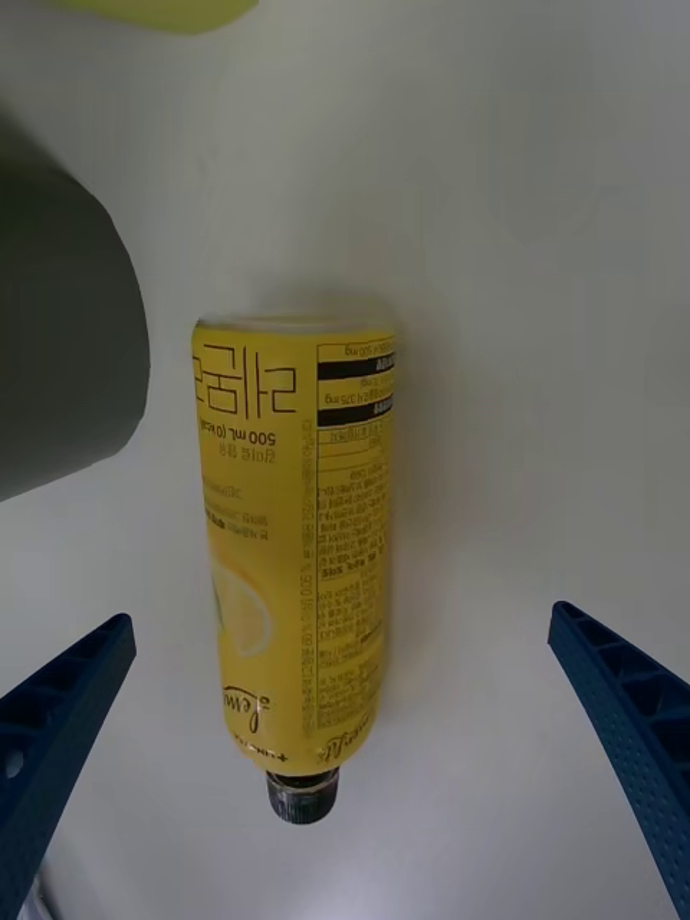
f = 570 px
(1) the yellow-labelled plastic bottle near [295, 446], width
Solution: 5.9 cm.
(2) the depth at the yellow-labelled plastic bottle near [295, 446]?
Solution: 15.8 cm.
